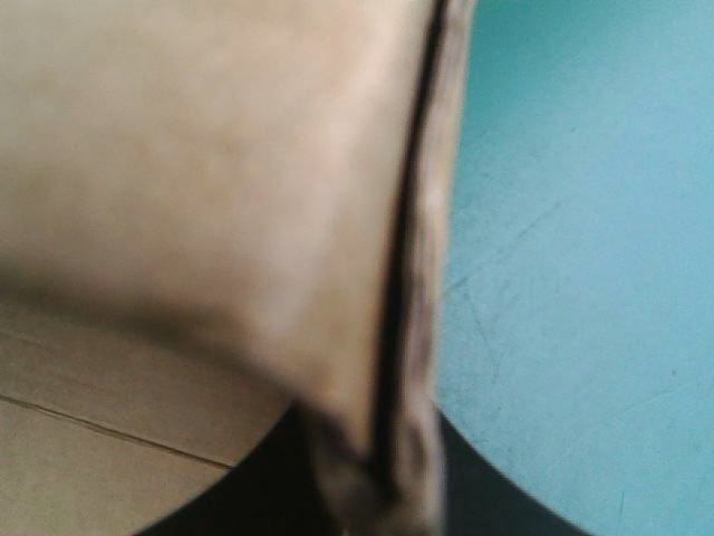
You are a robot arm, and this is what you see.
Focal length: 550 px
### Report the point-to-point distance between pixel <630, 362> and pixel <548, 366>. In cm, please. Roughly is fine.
3 cm

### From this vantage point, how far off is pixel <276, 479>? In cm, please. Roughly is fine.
7 cm

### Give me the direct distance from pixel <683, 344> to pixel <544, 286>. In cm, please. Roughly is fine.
6 cm

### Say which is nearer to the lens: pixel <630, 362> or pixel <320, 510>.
Pixel <320, 510>

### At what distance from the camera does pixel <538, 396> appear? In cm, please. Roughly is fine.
21 cm

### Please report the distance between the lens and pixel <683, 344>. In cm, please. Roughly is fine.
22 cm

